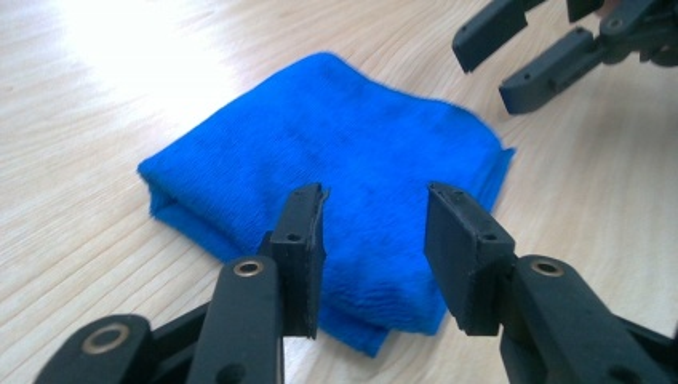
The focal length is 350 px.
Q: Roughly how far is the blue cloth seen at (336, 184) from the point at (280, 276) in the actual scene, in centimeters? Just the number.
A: 10.3
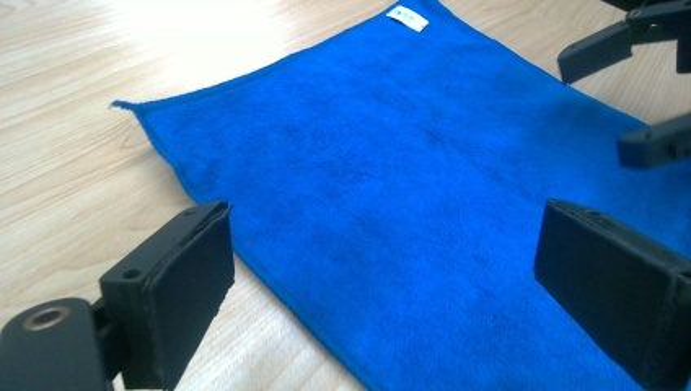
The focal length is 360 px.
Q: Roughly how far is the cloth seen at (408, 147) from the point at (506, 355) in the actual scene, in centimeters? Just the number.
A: 13.0
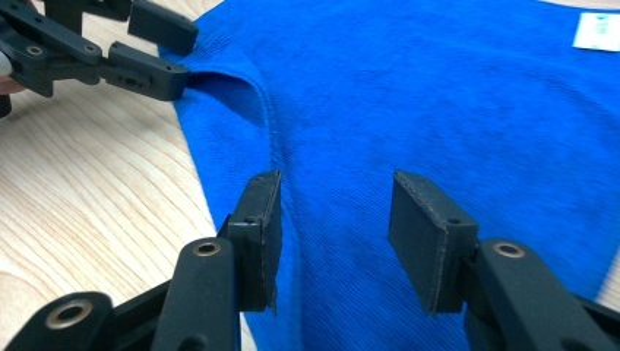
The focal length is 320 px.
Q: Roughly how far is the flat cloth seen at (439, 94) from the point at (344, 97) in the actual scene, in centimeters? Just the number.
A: 5.5
